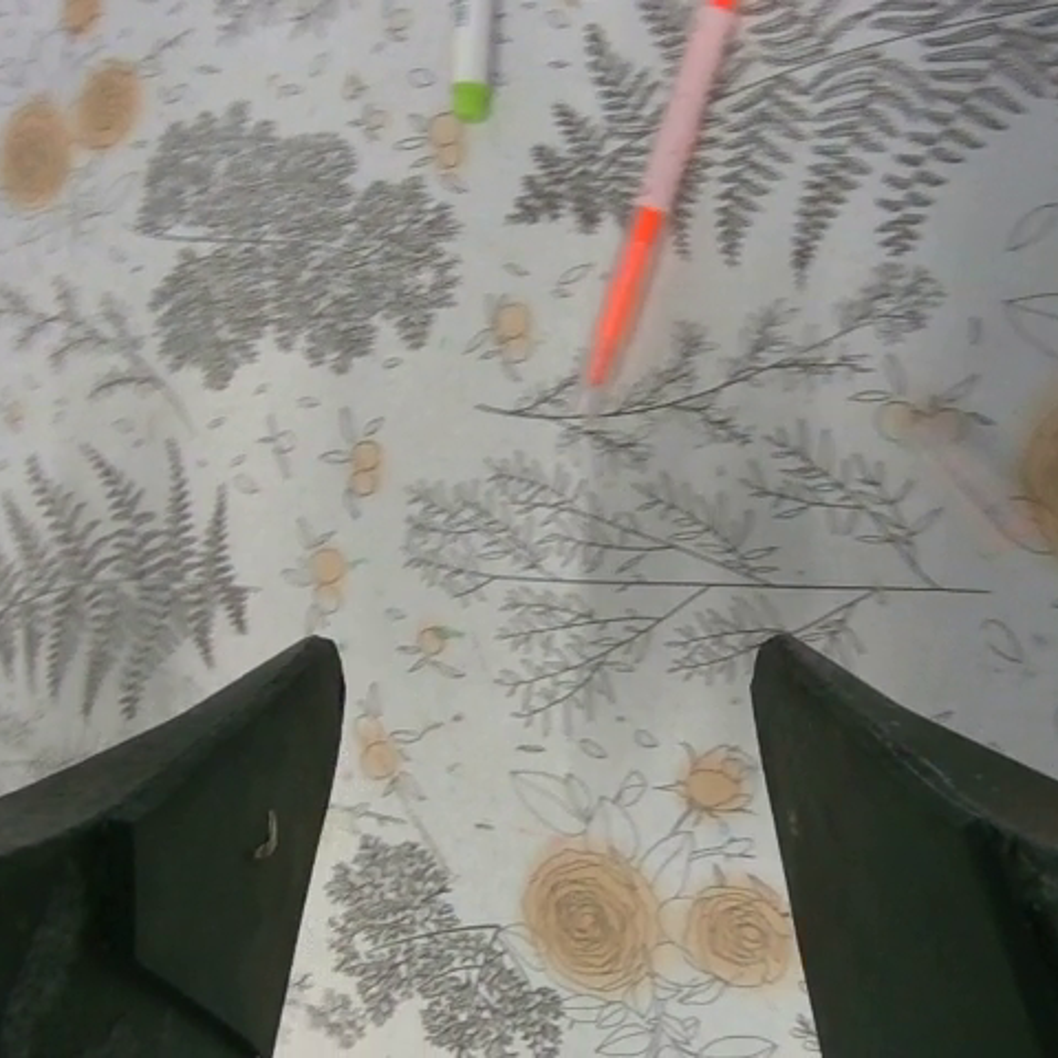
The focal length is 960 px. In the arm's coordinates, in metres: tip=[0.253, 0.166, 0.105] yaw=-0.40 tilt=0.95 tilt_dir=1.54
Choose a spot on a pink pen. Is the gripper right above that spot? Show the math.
Pink pen: pixel (662, 164)
Going straight down, the gripper lands at: (731, 607)
Error right in the image ≈ -0.015 m
Error up in the image ≈ 0.110 m
Image right, in the arm's axes = (cos(yaw), sin(yaw)) = (cos(-0.40), sin(-0.40)) = (0.921, -0.389)
Image up, in the arm's axes = (-sin(yaw), cos(yaw)) = (0.389, 0.921)
Move = error right × image right + error up × image up = -0.015 × (0.921, -0.389) + 0.110 × (0.389, 0.921) = (0.029, 0.107) m
New position = tip + move = (0.253, 0.166) + (0.029, 0.107) = (0.282, 0.273) m
Distance to move = √(0.029² + 0.107²) = 0.111 m
Lined up (within 0.02 m)? 0.111 ≥ 0.02, so no
